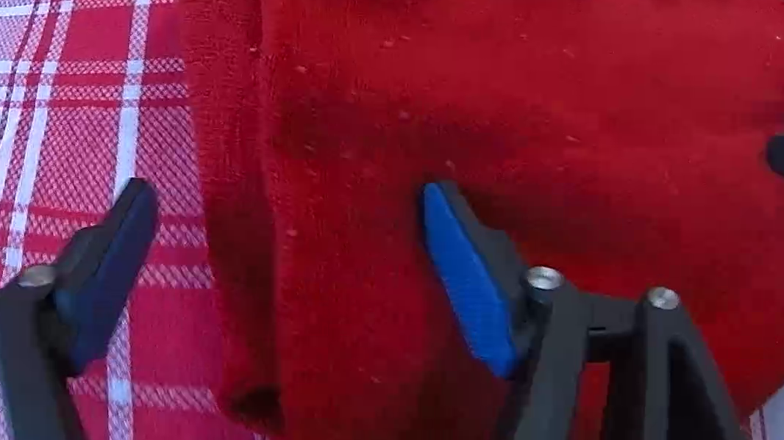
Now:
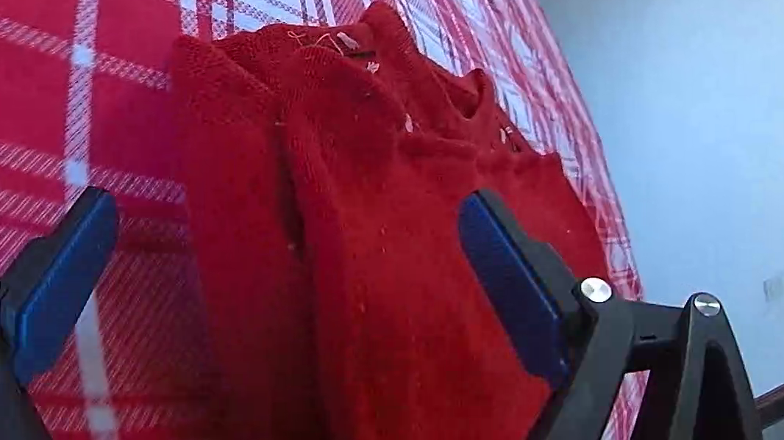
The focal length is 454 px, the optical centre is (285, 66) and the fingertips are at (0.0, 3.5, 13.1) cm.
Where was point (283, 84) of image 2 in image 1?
out of view
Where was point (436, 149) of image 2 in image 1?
out of view
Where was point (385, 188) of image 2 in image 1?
[410, 3]
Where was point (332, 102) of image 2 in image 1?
out of view
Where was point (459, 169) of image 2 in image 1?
out of view
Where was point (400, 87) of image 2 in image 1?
out of view
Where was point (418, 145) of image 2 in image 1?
out of view
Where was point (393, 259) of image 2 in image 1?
[420, 57]
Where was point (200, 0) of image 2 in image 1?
out of view
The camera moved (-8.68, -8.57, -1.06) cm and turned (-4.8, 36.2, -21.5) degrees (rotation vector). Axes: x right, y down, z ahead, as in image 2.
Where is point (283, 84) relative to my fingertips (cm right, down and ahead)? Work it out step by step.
Same point in image 1: out of view, so can't triangulate
Depth ≈ 14.7 cm
Right of the camera = (x - centre x) × depth / focal length = (283 - 285) × 14.7 / 454 = -0.1 cm
Down from the camera = (y - centre y) × depth / focal length = (84 - 66) × 14.7 / 454 = 0.6 cm
From the fingertips = (right, down, depth) - fingertips = (-0.1, 0.6, 14.7) - (0.0, 3.5, 13.1) = (-0.1, -2.9, 1.6) cm
If I closed now, would that point be between the fingertips? no
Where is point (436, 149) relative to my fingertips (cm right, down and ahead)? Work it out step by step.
Same point in image 1: out of view, so can't triangulate
Depth ≈ 21.5 cm
Right of the camera ≈ 7.6 cm
Down from the camera ≈ 4.1 cm
From the fingertips = (right, down, depth) - fingertips = (7.6, 4.1, 21.5) - (0.0, 3.5, 13.1) = (7.6, 0.6, 8.4) cm
If I closed now, would that point be between the fingertips? no
